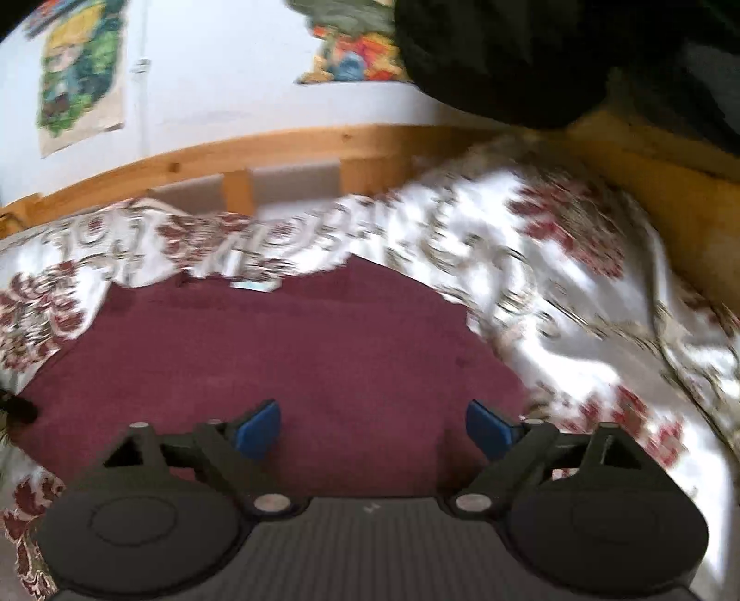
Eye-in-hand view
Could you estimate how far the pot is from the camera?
I'd need a view that shows the pot, and this one doesn't.
Please tell me the depth of point (355,215) as seen from the camera.
About 45.2 centimetres
Estimate the camera's range to point (384,303).
About 29.5 centimetres
